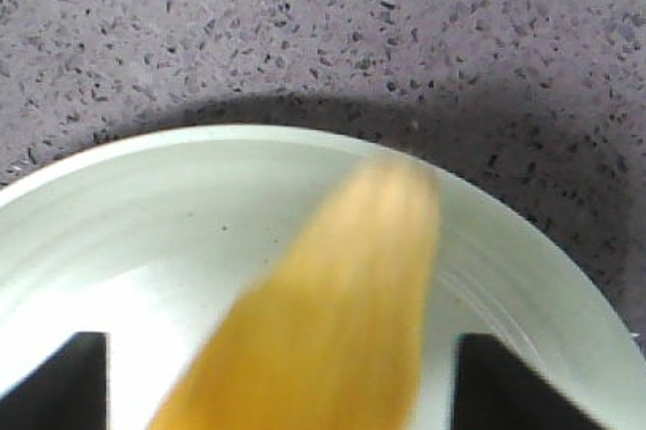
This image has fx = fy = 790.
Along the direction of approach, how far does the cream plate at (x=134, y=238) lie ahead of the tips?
53 mm along the approach axis.
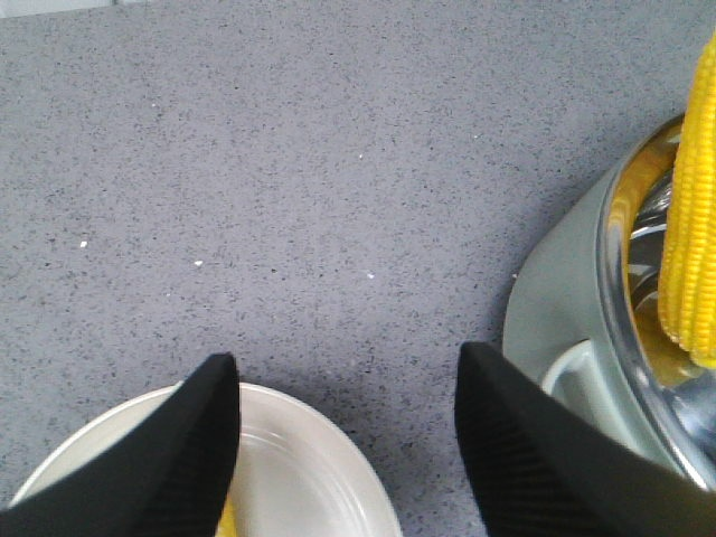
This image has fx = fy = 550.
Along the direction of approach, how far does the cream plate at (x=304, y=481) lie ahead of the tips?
126 mm along the approach axis.
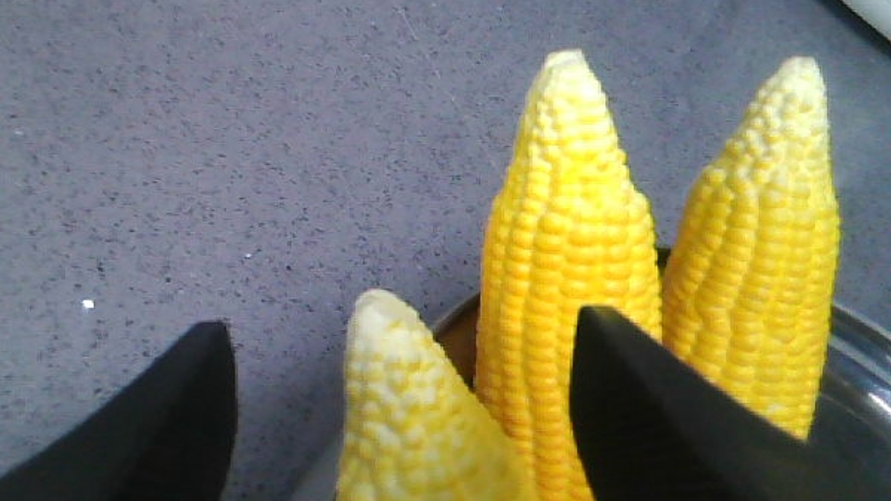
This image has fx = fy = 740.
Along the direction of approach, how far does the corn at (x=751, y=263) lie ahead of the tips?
71 mm along the approach axis.
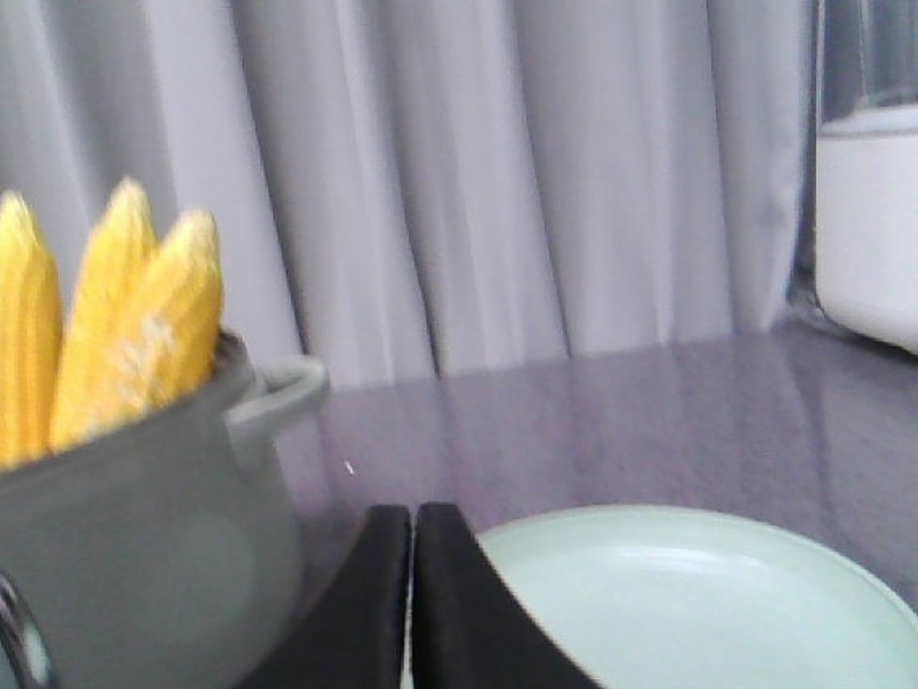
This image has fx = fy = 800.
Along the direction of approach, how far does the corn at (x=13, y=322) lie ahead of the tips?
297 mm along the approach axis.
